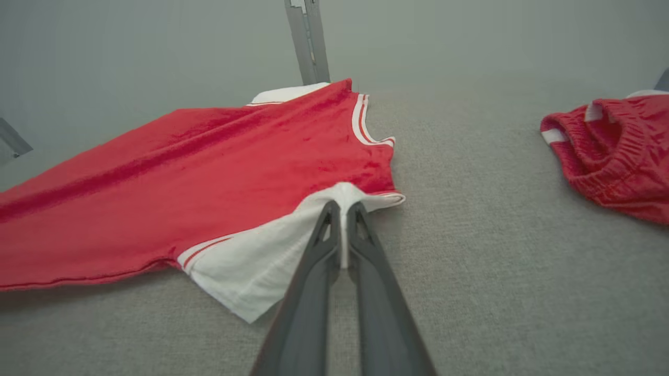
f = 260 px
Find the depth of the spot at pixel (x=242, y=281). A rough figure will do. The spot at pixel (x=242, y=281) sits about 14 centimeters away.
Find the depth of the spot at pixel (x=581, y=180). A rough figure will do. The spot at pixel (x=581, y=180) sits about 18 centimeters away.
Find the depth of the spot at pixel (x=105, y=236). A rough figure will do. The spot at pixel (x=105, y=236) sits about 21 centimeters away.
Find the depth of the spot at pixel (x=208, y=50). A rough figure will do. The spot at pixel (x=208, y=50) sits about 65 centimeters away.
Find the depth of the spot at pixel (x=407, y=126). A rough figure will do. The spot at pixel (x=407, y=126) sits about 30 centimeters away.
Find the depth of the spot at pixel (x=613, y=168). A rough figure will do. The spot at pixel (x=613, y=168) sits about 17 centimeters away.
